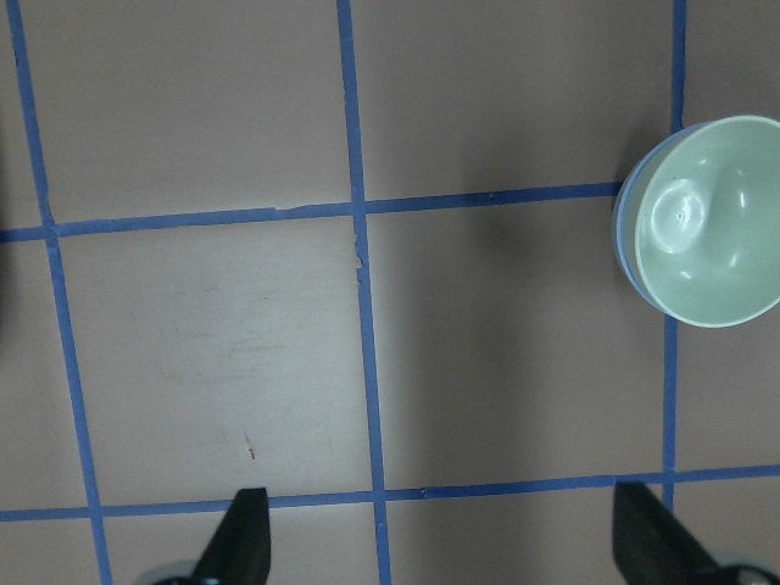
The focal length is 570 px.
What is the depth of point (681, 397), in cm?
45.9
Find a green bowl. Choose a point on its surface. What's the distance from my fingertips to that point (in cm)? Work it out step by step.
Where the fingertips would meet: at (437, 497), depth ≈ 16.0 cm
Green bowl: at (713, 218), depth ≈ 42.6 cm
Ahead = object depth - fingertip depth = 42.6 - 16.0 = 26.6 cm
Right of the fingertips ≈ 22.9 cm
Down from the fingertips ≈ -11.5 cm
Straight-line distance = √(ahead² + right² + down²) = √(26.6² + 22.9² + (-11.5)²) = 36.9 cm
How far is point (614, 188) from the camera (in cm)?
43.1
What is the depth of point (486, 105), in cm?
42.0
